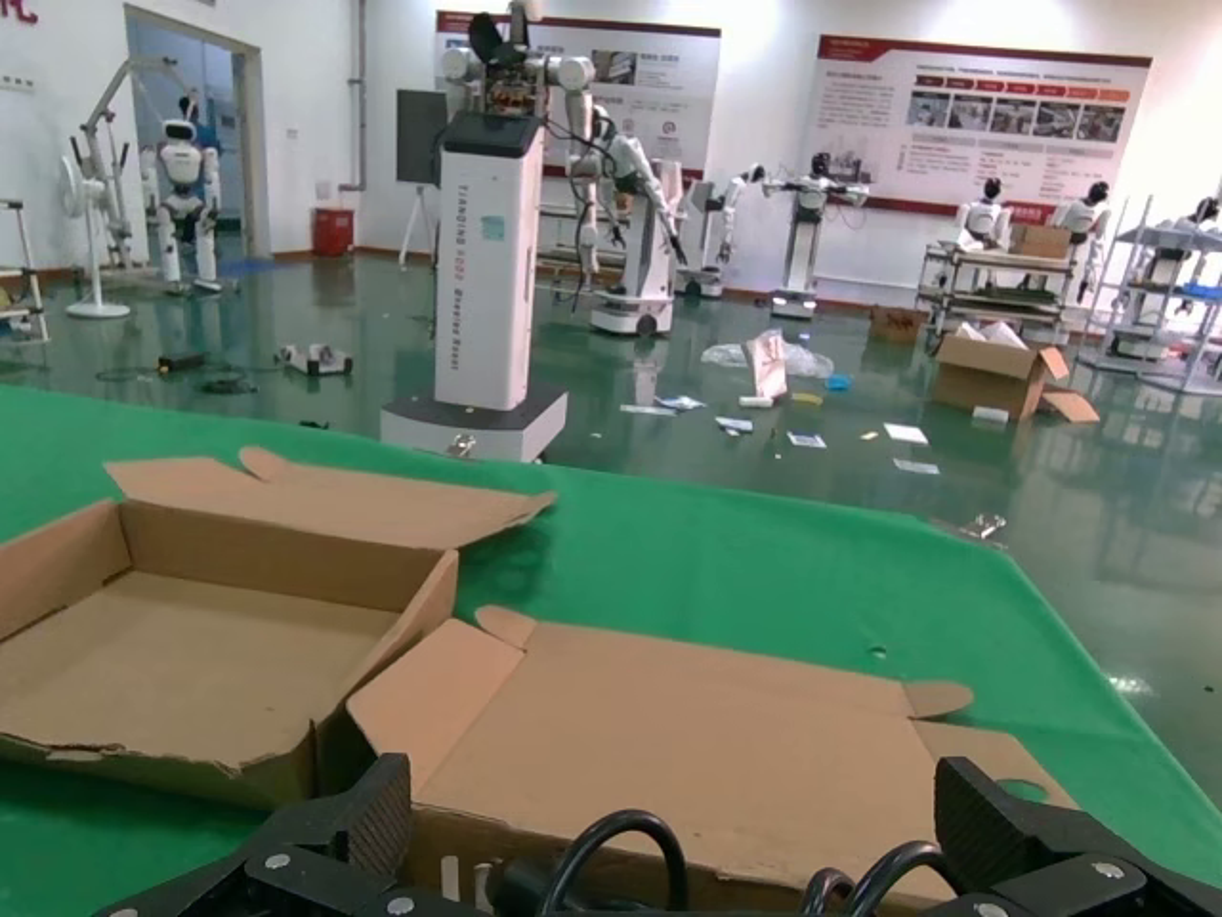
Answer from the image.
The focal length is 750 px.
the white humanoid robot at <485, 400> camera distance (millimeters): 2678
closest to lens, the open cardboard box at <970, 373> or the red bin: open cardboard box
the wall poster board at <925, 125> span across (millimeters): 1158
